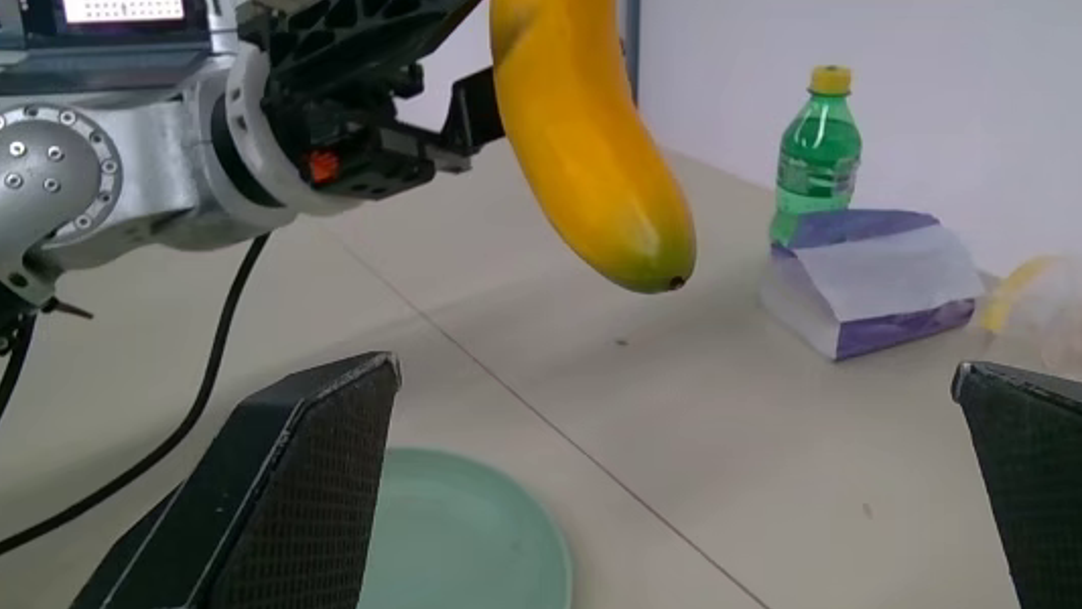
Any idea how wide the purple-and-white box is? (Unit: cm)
10.5cm
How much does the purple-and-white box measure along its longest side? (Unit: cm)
15.4cm
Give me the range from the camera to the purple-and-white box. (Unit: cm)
55.6cm
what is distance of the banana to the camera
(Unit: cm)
24.1cm
